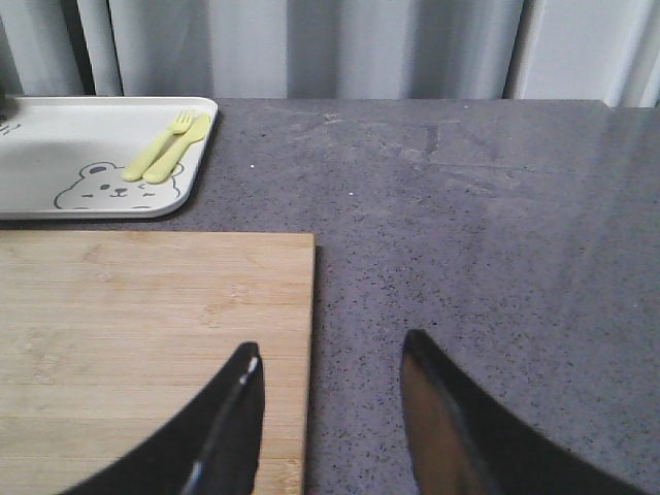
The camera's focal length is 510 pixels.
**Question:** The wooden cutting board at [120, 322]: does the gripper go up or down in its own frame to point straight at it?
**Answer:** down

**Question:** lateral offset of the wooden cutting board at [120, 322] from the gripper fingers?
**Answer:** left: 14 cm

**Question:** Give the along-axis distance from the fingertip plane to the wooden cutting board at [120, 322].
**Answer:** approx. 20 cm

